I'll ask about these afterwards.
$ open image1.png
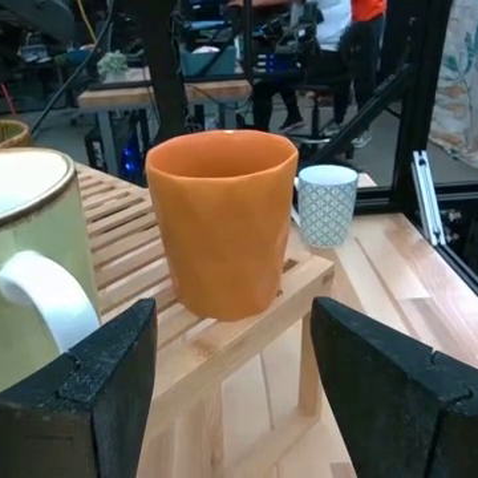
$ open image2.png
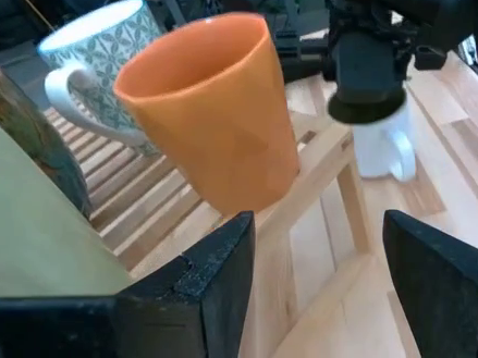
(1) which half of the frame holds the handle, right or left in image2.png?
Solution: Right
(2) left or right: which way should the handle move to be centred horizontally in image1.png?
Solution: Right
